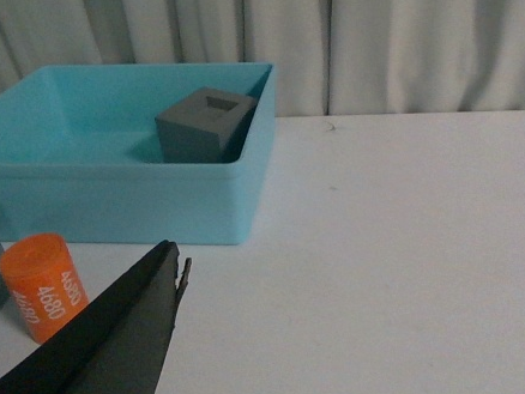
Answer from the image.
How far is the orange cylinder from the end of the gripper fingers? A rough figure will do. -> 13 in
